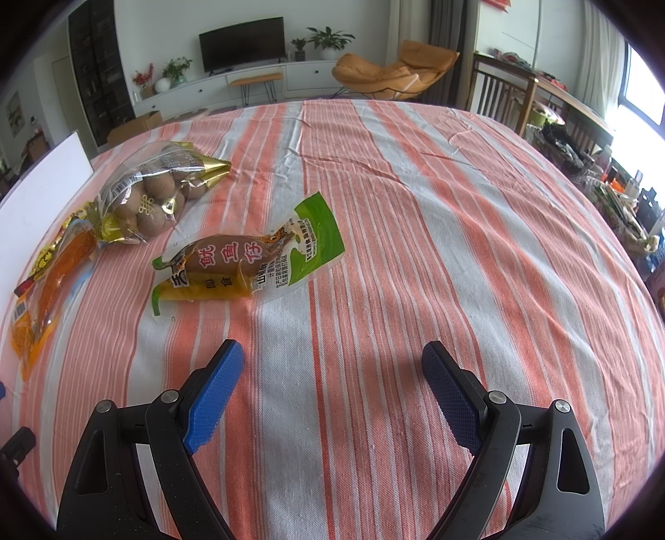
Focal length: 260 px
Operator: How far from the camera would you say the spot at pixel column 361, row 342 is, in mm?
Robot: About 114 millimetres.
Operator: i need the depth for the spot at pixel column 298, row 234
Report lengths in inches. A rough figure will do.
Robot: About 5 inches.
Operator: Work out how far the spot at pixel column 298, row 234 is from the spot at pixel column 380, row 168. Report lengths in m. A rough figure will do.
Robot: About 0.12 metres.
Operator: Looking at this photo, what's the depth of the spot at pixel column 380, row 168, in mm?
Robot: About 208 millimetres.
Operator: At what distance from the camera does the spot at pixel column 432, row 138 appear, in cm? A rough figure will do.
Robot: About 26 centimetres.
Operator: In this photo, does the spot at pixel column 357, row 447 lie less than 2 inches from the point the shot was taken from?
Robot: No.
